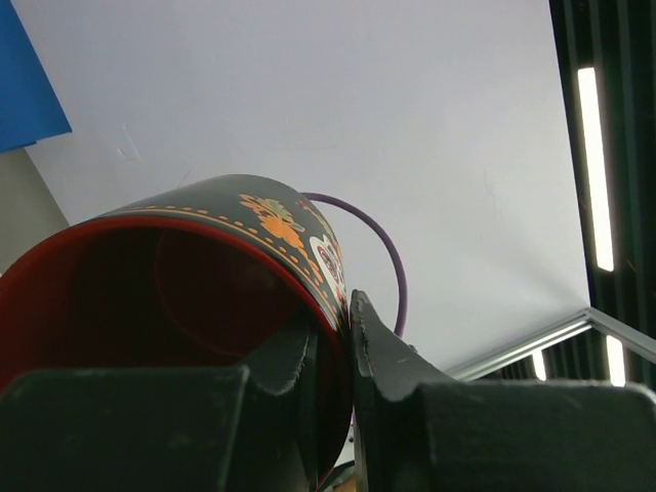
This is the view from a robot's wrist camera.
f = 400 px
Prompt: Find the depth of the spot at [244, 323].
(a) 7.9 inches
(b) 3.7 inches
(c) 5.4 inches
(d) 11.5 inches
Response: (a) 7.9 inches

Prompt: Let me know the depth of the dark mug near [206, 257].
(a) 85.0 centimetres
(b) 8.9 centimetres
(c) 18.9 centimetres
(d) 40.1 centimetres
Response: (c) 18.9 centimetres

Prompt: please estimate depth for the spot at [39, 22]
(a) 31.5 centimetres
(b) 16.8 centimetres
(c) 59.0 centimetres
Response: (c) 59.0 centimetres

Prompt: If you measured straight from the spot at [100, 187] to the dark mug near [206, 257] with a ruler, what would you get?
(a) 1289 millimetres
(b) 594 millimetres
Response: (b) 594 millimetres

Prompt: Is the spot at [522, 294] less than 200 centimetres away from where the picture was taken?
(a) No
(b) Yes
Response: (b) Yes

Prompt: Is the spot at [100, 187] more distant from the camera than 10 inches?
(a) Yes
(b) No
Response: (a) Yes

